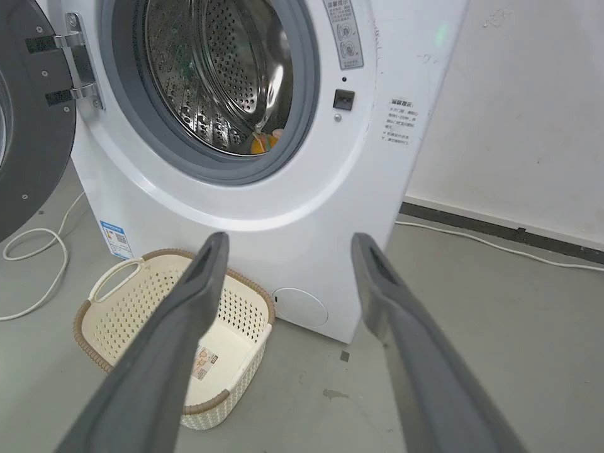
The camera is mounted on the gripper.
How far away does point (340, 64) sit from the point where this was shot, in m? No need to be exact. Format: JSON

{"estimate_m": 0.35}

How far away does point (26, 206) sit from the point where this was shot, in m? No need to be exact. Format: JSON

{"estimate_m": 0.45}

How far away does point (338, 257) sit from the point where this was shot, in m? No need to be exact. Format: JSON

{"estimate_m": 0.49}

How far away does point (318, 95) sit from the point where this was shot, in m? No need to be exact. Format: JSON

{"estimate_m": 0.38}

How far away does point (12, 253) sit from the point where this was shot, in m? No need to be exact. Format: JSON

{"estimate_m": 0.76}

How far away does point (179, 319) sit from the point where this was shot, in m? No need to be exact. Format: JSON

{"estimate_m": 0.07}

